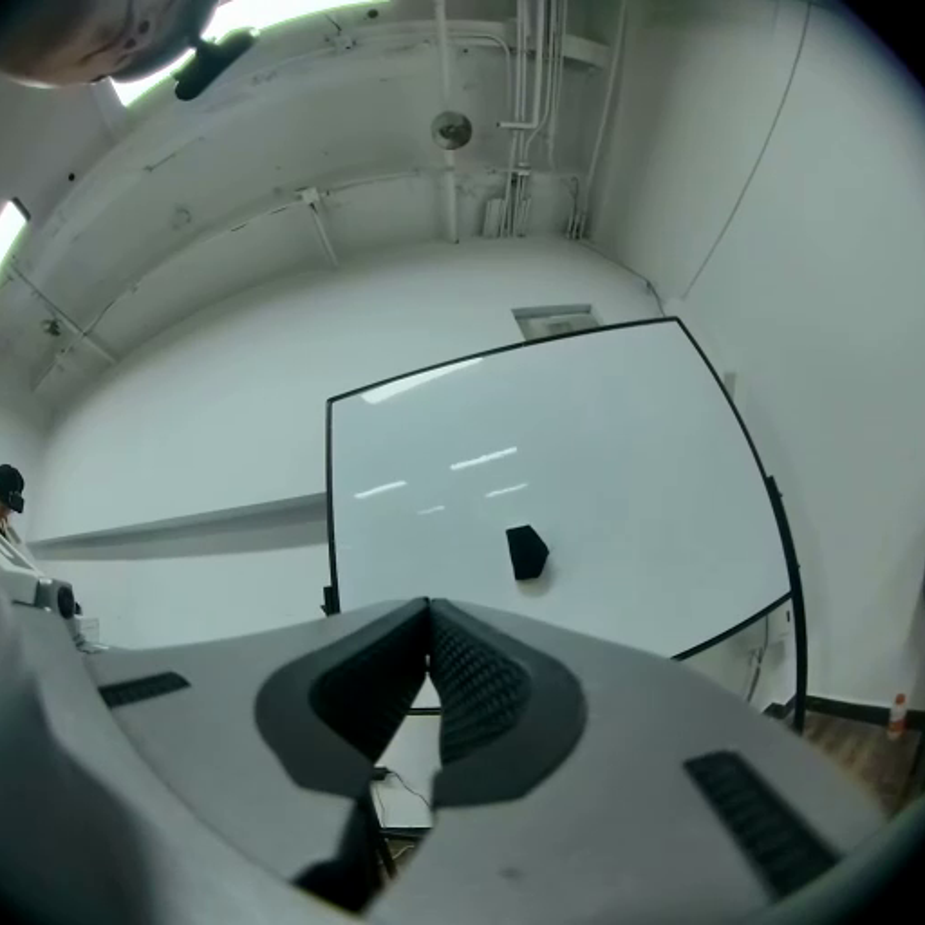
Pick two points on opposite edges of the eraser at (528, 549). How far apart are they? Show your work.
Physical span ≈ 10.9 cm
Endpoints: (524, 526), (533, 578)
Span in pixels = √((533 - 524)² + (578 - 526)²) = 53 px
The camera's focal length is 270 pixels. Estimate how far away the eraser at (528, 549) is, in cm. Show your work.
Distance from the camera = focal length × physical span / span in pixels = 270 × 10.9 / 53 = 55.5 cm
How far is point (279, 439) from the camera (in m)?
1.00
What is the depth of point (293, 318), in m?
1.31
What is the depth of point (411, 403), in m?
0.76
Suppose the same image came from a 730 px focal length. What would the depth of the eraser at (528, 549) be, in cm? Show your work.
Distance from the camera = focal length × physical span / span in pixels = 730 × 10.9 / 53 = 150.1 cm
